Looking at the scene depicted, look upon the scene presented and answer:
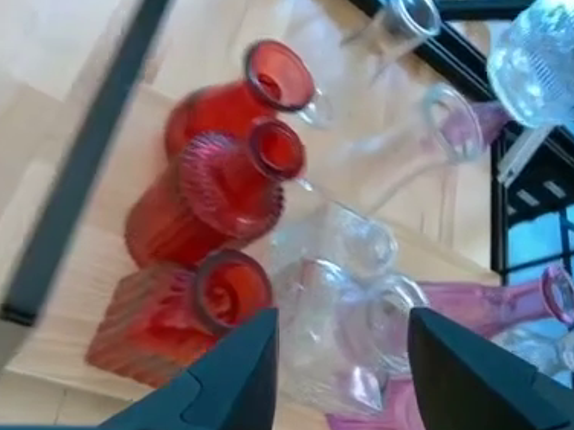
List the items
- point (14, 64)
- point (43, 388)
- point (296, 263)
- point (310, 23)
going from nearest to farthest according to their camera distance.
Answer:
1. point (296, 263)
2. point (43, 388)
3. point (14, 64)
4. point (310, 23)

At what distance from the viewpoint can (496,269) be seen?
1.905 feet

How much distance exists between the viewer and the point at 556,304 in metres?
0.270

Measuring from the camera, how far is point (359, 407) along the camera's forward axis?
24.2 centimetres

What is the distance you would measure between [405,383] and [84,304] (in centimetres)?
18.9

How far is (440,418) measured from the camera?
0.279 ft

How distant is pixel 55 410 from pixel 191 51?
30.1 centimetres

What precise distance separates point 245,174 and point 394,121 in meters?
0.389

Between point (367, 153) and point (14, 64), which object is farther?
point (14, 64)

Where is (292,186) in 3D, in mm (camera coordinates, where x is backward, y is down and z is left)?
(-384, -21, -4)

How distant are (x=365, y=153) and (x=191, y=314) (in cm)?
16.8

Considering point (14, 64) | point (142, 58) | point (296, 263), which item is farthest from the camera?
point (14, 64)

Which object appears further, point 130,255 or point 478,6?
point 478,6

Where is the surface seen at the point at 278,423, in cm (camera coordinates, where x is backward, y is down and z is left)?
(-31.0, 13.4, 0.5)

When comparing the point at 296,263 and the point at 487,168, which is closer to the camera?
the point at 296,263

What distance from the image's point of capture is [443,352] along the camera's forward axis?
8.3cm

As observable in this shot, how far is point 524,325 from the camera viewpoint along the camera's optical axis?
29.6 cm

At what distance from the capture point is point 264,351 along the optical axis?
8.2 centimetres

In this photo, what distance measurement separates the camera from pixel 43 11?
0.370 metres

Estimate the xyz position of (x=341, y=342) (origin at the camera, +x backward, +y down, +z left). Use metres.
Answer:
(-0.222, 0.058, -0.025)

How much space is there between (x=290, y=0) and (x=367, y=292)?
0.415 m

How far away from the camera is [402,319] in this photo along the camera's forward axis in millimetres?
223

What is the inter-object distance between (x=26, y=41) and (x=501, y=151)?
1.885 ft
